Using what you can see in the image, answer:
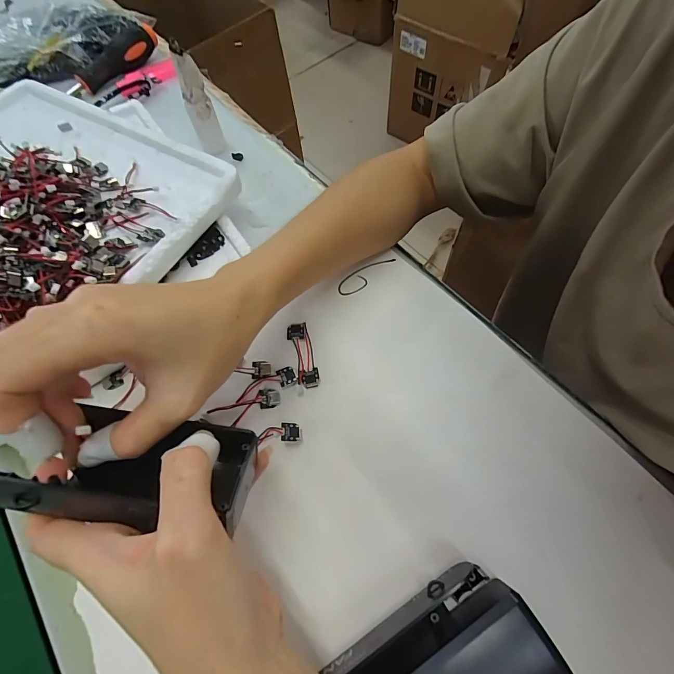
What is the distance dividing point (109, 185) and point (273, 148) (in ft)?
0.518

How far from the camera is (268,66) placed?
2.190 feet

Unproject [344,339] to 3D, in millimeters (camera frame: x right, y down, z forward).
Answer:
(5, 2, 258)

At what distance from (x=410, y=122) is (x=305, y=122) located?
431 millimetres

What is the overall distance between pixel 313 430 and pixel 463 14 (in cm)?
123.5

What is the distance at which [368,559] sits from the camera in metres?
0.201

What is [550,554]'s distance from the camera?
19.9cm

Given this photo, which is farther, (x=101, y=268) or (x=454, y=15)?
(x=454, y=15)

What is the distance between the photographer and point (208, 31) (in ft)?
2.890

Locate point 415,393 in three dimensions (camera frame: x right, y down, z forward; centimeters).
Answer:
(5.3, 3.8, 23.8)

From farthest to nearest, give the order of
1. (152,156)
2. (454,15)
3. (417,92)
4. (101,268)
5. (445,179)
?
1. (417,92)
2. (454,15)
3. (152,156)
4. (445,179)
5. (101,268)

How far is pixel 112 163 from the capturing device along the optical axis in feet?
1.007

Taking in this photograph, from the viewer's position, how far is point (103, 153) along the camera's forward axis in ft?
1.022

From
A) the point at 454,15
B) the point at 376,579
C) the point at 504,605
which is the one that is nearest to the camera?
the point at 504,605

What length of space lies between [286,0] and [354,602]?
230.1 centimetres

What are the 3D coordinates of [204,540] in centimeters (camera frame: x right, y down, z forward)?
(-4.5, 6.8, 12.0)

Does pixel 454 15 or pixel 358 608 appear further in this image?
pixel 454 15

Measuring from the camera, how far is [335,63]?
1542 mm

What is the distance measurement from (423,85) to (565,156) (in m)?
1.189

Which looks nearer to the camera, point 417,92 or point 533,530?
point 533,530

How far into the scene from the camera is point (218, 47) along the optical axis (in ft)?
1.968

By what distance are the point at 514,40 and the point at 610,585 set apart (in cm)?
121.6

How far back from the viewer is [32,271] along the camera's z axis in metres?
0.225
